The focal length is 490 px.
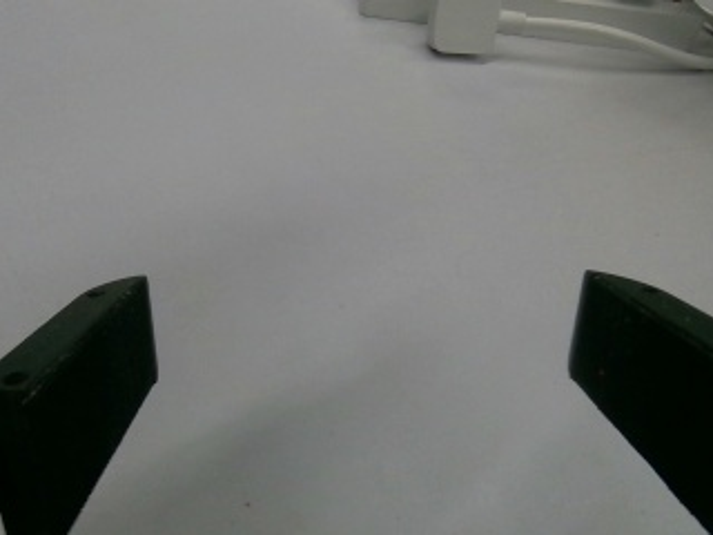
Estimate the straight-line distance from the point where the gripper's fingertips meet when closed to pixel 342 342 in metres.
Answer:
0.048

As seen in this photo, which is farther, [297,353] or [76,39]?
[76,39]

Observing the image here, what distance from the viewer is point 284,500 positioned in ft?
0.413

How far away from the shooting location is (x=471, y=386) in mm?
156

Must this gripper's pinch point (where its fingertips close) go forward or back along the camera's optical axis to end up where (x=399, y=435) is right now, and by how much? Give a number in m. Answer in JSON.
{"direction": "forward", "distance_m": 0.028}

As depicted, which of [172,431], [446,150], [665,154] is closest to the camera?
[172,431]

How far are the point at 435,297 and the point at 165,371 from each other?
0.310 ft

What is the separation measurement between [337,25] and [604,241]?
0.198 metres

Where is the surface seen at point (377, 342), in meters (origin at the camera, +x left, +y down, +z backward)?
(-0.007, 0.025, -0.161)

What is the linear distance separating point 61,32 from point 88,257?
0.165m

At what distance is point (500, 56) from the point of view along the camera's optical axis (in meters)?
0.299

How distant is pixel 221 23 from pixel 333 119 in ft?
0.353

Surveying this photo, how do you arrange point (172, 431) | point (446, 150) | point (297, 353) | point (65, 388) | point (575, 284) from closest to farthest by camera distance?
point (65, 388) → point (172, 431) → point (297, 353) → point (575, 284) → point (446, 150)

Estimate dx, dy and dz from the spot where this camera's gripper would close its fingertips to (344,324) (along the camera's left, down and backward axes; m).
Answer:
(0.003, 0.011, -0.049)

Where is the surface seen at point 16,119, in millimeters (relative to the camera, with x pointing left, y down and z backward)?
(151, -66, -200)

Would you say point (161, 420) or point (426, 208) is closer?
point (161, 420)

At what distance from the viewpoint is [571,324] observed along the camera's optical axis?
17.9 cm

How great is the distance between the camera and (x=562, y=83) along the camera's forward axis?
288 mm

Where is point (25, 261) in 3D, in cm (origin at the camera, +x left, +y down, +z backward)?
(11.4, -0.2, -15.7)

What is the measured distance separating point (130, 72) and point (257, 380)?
18.1 cm

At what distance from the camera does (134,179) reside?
0.189 metres

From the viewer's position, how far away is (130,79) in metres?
0.230

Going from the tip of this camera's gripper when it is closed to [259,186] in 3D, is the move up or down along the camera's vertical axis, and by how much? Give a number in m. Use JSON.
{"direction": "up", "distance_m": 0.041}

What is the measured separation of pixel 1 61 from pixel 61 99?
48mm

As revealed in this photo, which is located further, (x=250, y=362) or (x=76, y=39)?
(x=76, y=39)

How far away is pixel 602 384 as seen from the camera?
0.092 m

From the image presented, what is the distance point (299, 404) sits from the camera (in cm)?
14.3
